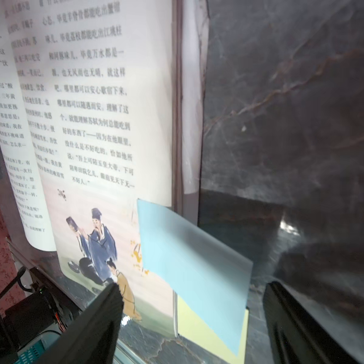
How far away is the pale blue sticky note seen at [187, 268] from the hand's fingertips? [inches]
Distance is 1.3 in.

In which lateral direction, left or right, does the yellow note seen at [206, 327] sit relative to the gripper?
Right, I think.

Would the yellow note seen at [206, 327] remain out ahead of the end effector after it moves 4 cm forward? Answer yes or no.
No

